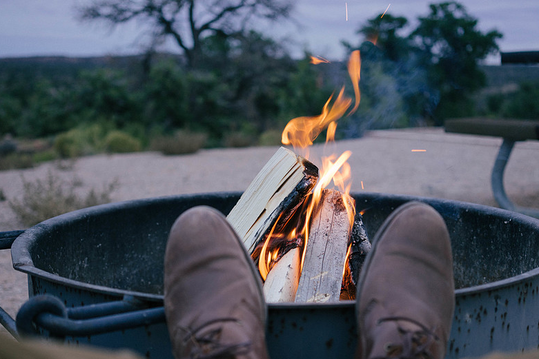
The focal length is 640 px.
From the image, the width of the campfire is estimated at 0.24 m.
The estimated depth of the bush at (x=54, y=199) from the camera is 2.63 m.
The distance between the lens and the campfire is 1.25 m.
